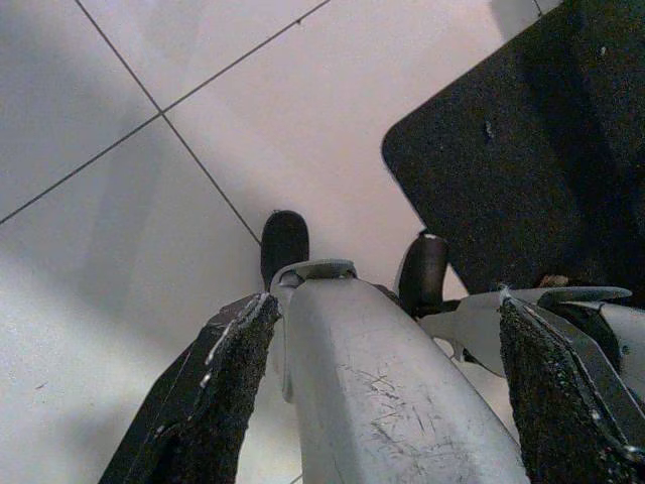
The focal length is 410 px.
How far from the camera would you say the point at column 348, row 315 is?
7.8 in

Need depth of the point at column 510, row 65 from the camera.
26.5 in

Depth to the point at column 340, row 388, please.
5.8 in

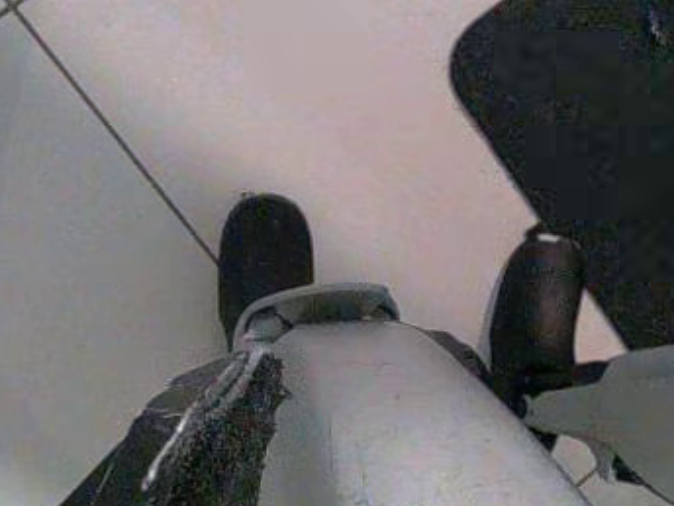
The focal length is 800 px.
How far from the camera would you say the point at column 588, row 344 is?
26.3 in

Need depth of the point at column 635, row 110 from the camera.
26.0 in

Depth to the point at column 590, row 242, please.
26.1 in

